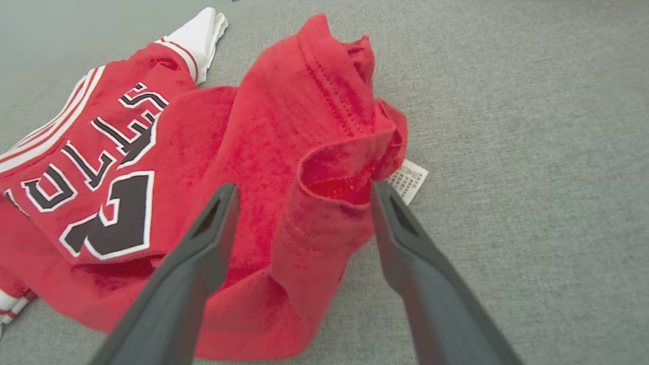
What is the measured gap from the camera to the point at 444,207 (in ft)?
0.587

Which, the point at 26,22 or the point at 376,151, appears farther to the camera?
the point at 26,22

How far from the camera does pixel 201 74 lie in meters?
0.289

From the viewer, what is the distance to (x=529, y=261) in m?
0.158

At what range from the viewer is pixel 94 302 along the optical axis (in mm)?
168

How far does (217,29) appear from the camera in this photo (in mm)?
333

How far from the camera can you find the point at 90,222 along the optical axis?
18.3 centimetres

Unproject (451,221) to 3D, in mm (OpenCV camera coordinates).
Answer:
(63, 19, 174)

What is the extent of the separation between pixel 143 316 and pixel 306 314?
7.8 cm

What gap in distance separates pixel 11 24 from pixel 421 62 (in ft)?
3.252

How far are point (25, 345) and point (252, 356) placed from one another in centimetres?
16.1

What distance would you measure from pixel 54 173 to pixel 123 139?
0.051 meters

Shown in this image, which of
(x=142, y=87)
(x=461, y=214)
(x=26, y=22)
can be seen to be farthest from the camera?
(x=26, y=22)

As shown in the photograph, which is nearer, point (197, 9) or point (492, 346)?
point (492, 346)

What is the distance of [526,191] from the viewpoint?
0.175 meters

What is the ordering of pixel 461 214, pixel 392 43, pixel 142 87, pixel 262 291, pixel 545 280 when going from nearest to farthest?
pixel 262 291, pixel 545 280, pixel 461 214, pixel 142 87, pixel 392 43

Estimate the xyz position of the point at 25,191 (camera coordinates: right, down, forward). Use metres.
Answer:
(-0.201, 0.007, 0.204)

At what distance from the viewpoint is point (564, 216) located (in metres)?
0.165

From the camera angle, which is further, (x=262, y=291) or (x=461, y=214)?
(x=461, y=214)

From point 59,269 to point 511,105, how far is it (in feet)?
0.932

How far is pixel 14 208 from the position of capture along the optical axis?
8.46 inches

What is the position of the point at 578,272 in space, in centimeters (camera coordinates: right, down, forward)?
(10.7, 3.8, 15.2)

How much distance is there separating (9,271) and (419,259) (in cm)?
25.8
